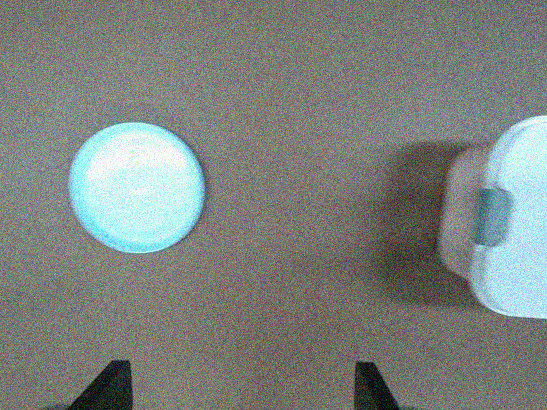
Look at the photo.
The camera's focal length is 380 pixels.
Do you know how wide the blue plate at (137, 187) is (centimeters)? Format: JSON {"answer_cm": 19.1}
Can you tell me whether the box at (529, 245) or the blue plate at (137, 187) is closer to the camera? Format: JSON {"answer": "box"}
